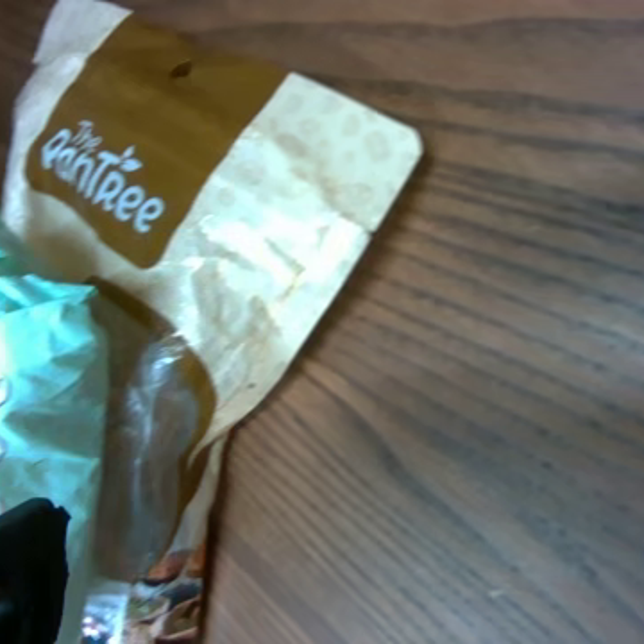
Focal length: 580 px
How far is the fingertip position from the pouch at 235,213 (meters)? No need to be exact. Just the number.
0.09
